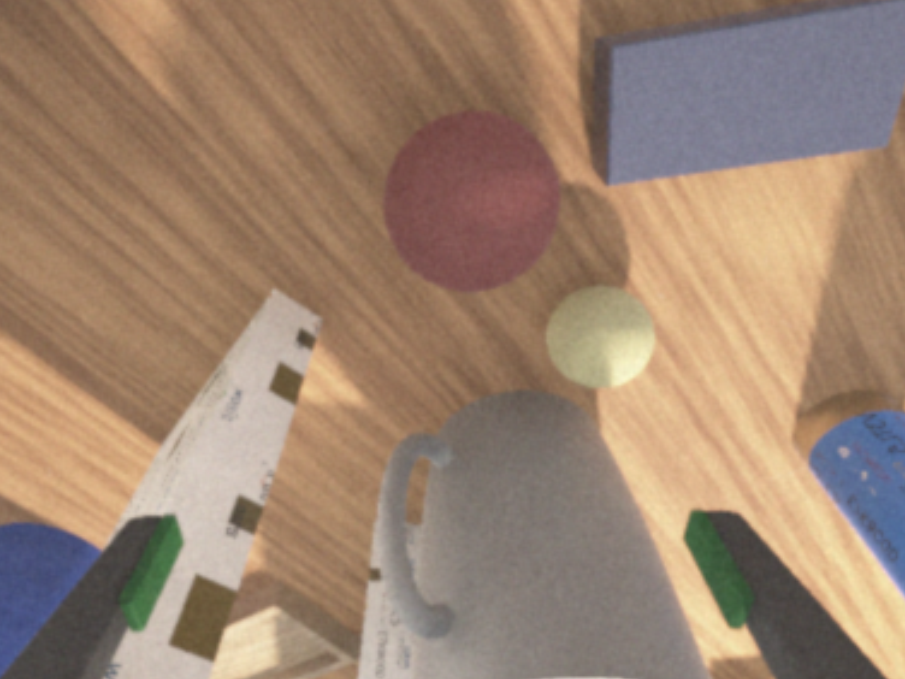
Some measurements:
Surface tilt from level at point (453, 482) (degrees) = 86
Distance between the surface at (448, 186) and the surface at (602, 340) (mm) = 84
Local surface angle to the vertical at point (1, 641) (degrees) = 2
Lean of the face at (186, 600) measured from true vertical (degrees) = 0
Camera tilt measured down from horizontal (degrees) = 57
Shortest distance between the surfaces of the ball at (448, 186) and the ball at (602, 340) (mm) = 29
